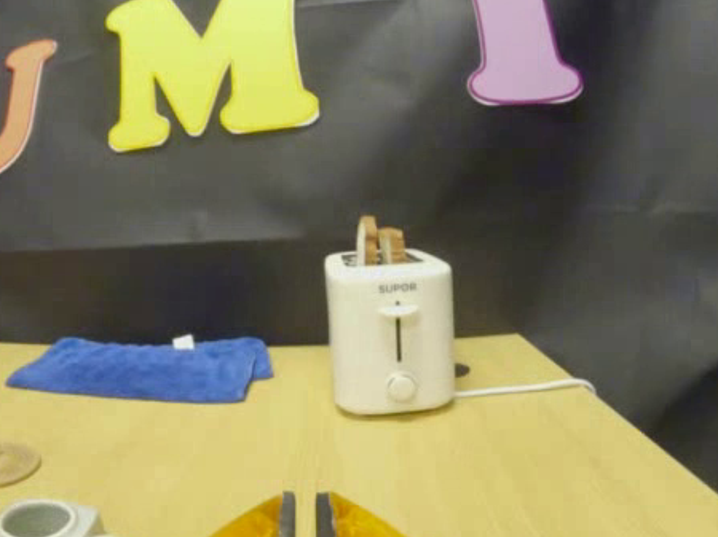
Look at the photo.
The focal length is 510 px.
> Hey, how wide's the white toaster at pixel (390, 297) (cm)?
That'd be about 12.2 cm.
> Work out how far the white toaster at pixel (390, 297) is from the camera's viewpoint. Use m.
Close to 0.471 m.
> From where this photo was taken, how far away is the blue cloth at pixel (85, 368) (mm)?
Somewhere near 636 mm.
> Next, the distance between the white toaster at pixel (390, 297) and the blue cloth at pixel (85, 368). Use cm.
Looks like 43.4 cm.
